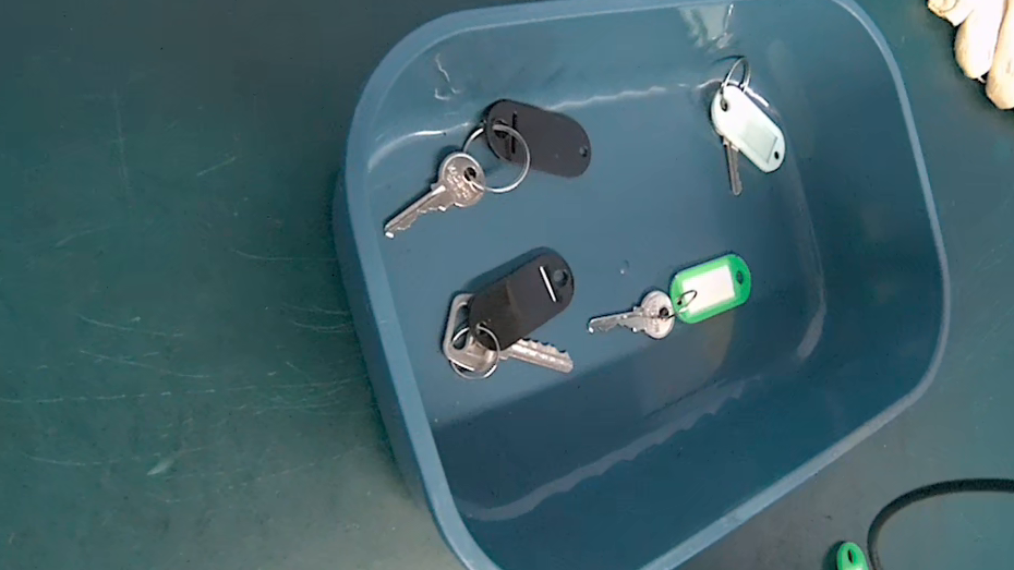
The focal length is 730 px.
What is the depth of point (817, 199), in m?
0.36
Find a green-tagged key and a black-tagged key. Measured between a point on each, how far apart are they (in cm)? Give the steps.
Green-tagged key: at (714, 286), depth ≈ 32.2 cm
Black-tagged key: at (554, 135), depth ≈ 28.6 cm
Difference across the image ≈ 8.9 cm
Depth difference = 32.2 - 28.6 = 3.6 cm
Distance = sqrt(difference across the image^2 + depth difference^2) = sqrt(8.9^2 + 3.6^2) = 9.6 cm
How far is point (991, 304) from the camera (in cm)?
44.8
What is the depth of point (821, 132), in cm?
34.5
